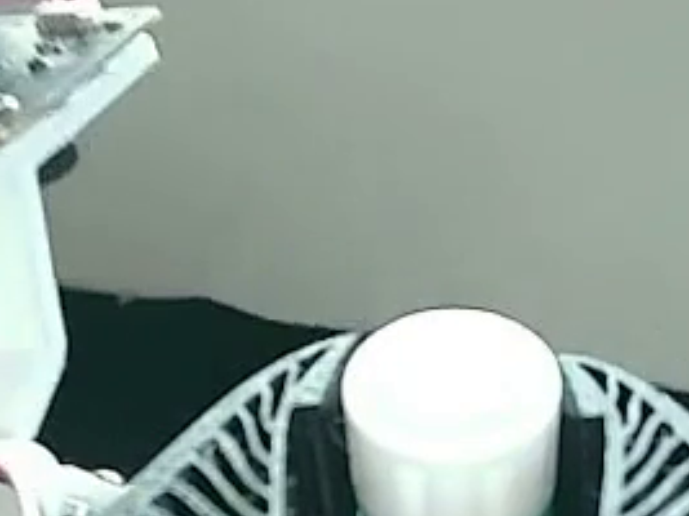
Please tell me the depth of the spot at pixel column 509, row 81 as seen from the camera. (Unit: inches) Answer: Around 17.2 in.
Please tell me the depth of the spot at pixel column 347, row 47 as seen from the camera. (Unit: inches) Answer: Around 17.8 in.
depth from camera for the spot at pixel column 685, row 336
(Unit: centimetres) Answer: Around 48.9 cm.
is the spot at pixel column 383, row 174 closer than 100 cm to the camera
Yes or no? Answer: Yes.
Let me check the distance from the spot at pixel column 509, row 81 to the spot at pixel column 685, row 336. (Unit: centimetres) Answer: Around 14.0 cm.
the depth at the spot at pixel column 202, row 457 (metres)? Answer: Around 0.114 m.
